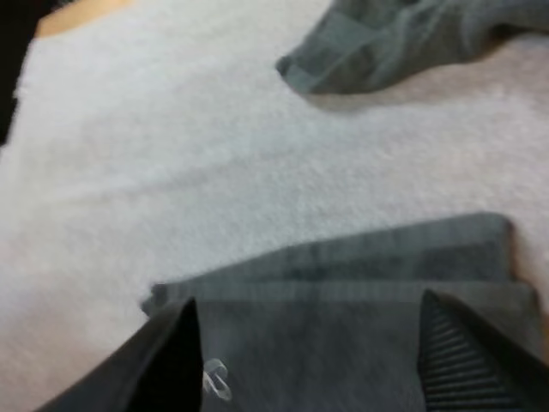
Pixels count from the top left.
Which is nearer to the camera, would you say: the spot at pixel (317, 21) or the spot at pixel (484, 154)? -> Checking the spot at pixel (317, 21) against the spot at pixel (484, 154), the one with less depth is the spot at pixel (484, 154).
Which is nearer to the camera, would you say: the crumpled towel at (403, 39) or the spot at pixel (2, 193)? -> Checking the crumpled towel at (403, 39) against the spot at pixel (2, 193), the one with less depth is the crumpled towel at (403, 39).
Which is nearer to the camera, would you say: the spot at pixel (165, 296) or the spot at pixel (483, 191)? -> Checking the spot at pixel (165, 296) against the spot at pixel (483, 191), the one with less depth is the spot at pixel (483, 191).
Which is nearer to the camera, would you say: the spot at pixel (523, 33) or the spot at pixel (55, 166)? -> Checking the spot at pixel (523, 33) against the spot at pixel (55, 166), the one with less depth is the spot at pixel (523, 33).
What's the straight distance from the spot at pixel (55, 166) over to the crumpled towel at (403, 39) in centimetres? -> Straight-line distance, the spot at pixel (55, 166) to the crumpled towel at (403, 39): 36.2 cm.
